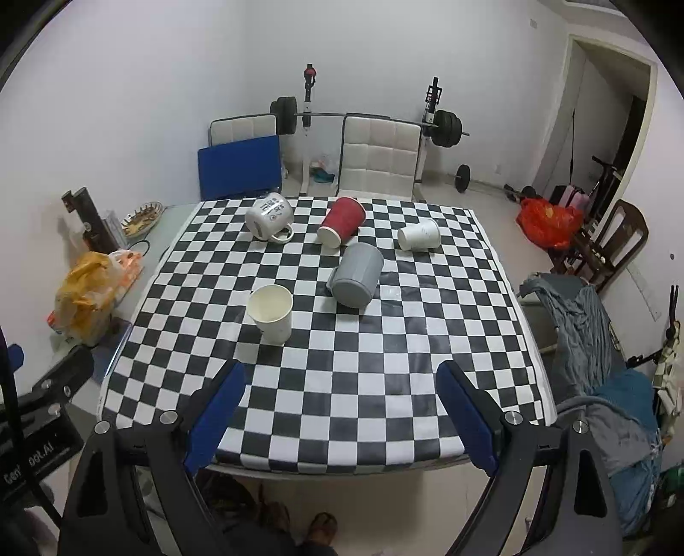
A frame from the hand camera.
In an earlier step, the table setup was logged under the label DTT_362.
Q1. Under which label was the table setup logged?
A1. DTT_362

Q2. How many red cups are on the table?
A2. One

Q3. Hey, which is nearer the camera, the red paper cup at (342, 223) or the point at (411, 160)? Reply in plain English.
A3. The nearer one is the red paper cup at (342, 223).

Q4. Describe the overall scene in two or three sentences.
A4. Several cups and mugs stand or lie on a table covered with a black and white checkered cloth, with dark robotic arms or grippers reaching in from the near side. Behind the table are white padded chairs and a barbell on a rack against a white wall. A doorway, a wooden chair and a red bag are on the right, and plastic bags and other items sit on the left.

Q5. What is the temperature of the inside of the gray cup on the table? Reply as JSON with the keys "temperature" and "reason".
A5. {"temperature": null, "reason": "cannot be told from a photo"}

